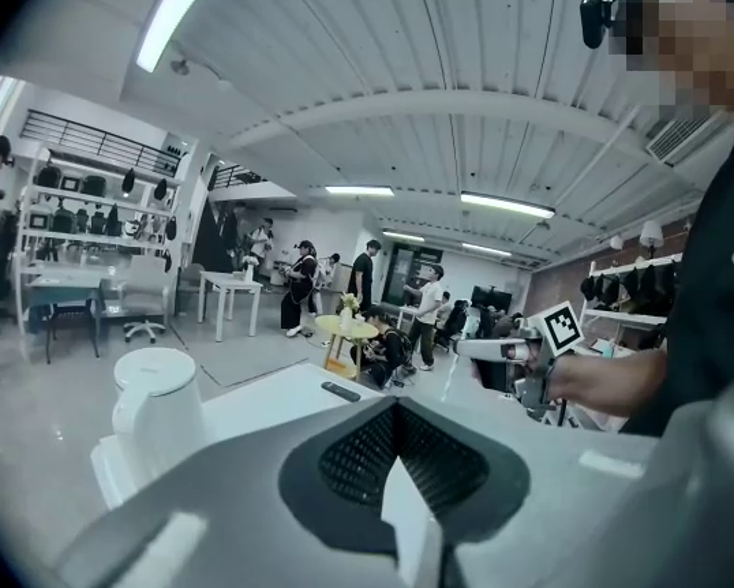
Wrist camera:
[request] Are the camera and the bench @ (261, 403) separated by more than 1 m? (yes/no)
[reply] no
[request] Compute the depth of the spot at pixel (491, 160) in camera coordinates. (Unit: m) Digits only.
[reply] 1.90
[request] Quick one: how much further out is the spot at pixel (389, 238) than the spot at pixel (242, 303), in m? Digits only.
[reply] 1.11
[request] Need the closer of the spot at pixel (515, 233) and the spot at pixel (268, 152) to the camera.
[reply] spot at pixel (268, 152)
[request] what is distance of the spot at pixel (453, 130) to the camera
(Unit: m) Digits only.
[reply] 1.66
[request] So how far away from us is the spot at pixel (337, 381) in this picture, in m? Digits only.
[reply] 0.78
